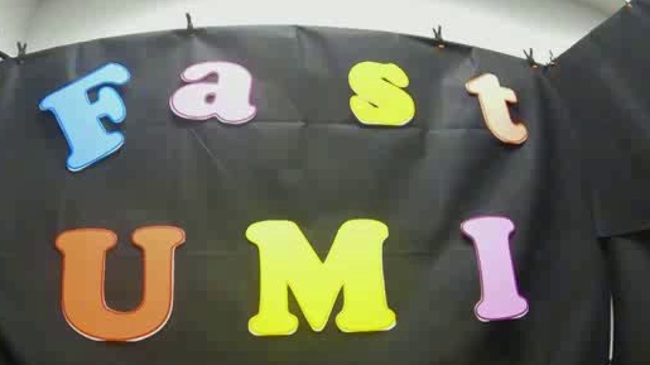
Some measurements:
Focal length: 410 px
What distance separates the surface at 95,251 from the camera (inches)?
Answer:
34 inches.
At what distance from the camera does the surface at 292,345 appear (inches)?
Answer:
34 inches.
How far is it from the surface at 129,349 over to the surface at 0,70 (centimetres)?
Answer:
120 centimetres.
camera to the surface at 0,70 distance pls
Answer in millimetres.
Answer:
1057 millimetres.
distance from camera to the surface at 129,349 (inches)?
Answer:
31 inches.
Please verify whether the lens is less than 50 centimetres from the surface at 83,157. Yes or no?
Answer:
No.
